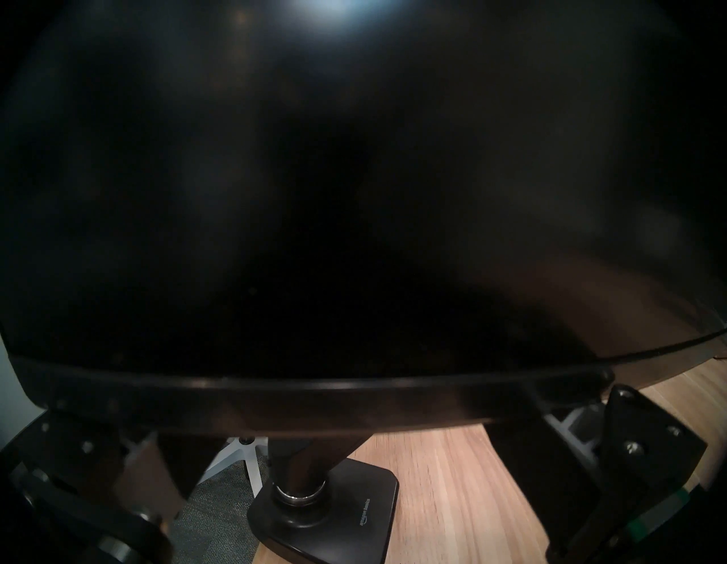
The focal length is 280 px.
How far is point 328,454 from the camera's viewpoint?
168mm

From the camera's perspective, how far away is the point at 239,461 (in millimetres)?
981

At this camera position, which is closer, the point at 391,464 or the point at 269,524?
the point at 269,524

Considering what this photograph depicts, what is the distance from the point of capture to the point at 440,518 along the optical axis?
0.678 feet

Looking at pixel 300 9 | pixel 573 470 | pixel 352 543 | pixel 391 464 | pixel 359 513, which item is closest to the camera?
pixel 300 9

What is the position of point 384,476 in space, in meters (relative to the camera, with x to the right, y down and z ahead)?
(0.020, 0.170, 0.223)

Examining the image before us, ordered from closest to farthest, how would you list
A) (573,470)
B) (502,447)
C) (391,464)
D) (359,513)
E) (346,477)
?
(573,470), (502,447), (359,513), (346,477), (391,464)

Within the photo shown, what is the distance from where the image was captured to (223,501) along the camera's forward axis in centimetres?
82.0

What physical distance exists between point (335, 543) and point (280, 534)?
3.9 centimetres

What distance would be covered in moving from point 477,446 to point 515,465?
0.273 metres

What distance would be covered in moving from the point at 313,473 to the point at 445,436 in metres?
0.193

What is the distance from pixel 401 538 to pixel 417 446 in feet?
0.344

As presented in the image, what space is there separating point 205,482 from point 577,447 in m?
1.249

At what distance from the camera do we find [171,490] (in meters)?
0.055

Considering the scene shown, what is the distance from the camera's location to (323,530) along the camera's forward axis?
171mm

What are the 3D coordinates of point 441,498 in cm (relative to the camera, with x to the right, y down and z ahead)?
(7.3, 19.9, 22.7)

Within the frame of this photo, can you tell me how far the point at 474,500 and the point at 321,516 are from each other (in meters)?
0.144

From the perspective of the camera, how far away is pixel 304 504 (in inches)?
6.92

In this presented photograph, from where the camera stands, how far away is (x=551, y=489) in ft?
0.175

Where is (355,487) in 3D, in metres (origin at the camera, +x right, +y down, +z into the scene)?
(-0.005, 0.171, 0.210)

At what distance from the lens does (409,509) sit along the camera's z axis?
0.216m

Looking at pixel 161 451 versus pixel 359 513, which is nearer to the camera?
pixel 161 451

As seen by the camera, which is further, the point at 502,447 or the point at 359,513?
the point at 359,513
